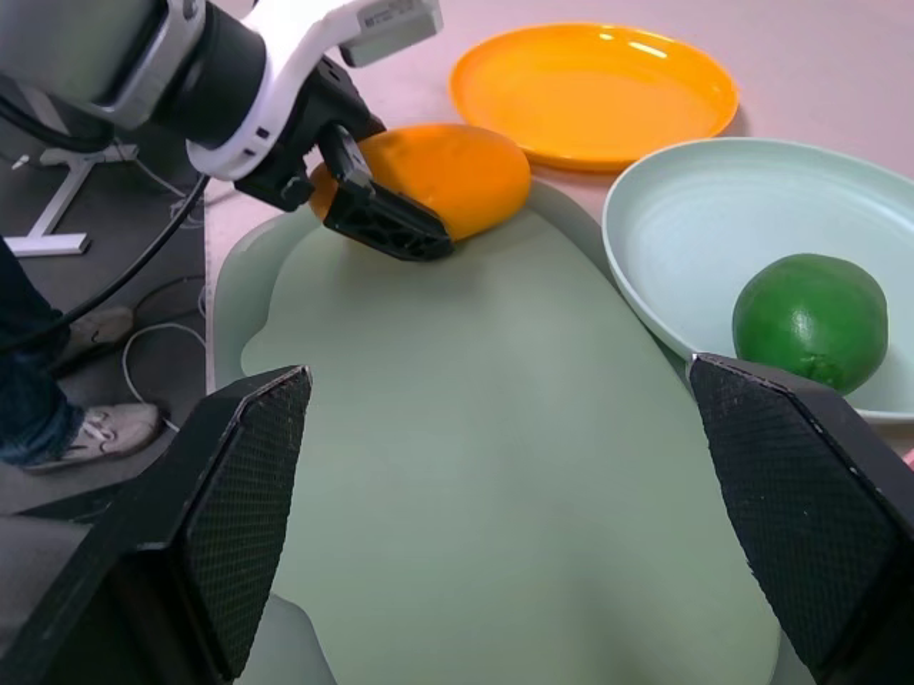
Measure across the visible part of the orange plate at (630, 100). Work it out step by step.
True size ≈ 18.4 cm
Opposite edges: (449, 89), (737, 107)
Apparent size = √((737 − 449)² + (107 − 89)²) = 289 px
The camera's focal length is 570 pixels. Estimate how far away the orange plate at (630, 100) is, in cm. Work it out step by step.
Distance = focal length × true size / apparent size = 570 × 18.4 / 289 = 36.3 cm
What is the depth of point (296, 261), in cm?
29.8
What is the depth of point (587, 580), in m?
0.190
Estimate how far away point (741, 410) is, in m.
0.085
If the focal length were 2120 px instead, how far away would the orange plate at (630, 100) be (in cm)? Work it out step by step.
Distance = focal length × true size / apparent size = 2120 × 18.4 / 289 = 135.0 cm
